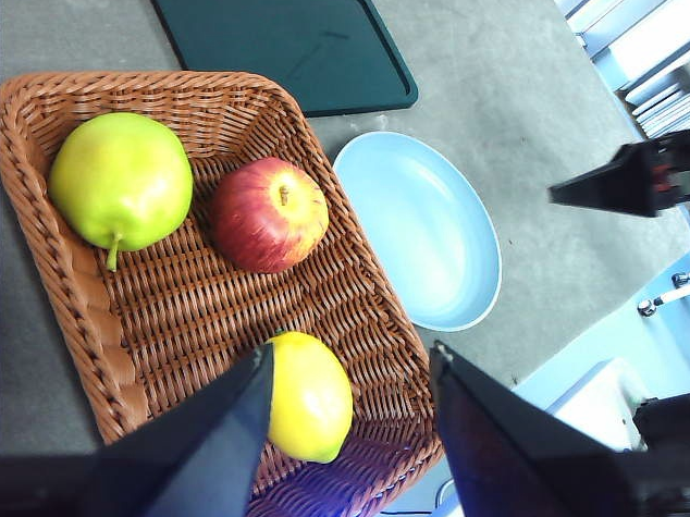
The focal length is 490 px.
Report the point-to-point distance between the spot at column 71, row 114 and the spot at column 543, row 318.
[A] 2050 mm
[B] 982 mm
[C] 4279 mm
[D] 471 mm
[D] 471 mm

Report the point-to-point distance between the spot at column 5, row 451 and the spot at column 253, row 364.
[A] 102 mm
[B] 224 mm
[B] 224 mm

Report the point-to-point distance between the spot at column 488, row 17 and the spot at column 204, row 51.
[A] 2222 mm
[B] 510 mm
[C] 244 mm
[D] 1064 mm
[B] 510 mm

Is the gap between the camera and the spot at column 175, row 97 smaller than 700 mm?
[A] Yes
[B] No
[A] Yes

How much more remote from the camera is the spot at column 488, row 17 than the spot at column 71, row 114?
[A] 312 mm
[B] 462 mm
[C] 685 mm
[B] 462 mm

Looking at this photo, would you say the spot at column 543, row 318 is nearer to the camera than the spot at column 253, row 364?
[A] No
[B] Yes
[A] No

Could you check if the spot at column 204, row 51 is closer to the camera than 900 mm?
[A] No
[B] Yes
[B] Yes

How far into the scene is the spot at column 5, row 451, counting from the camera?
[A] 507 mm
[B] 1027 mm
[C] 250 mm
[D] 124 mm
[C] 250 mm

